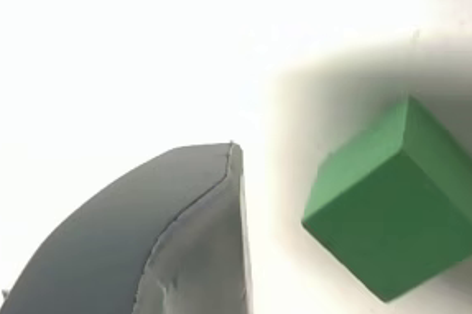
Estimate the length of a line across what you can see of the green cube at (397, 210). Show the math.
Physical span ~ 5.5 cm
Edge pixels: (341, 262), (465, 149)
Span in the image = sqrt((465 - 341)**2 + (262 - 149)**2) = 168 px
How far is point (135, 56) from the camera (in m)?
0.23
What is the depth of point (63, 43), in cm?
23.0
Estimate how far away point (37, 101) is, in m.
0.25
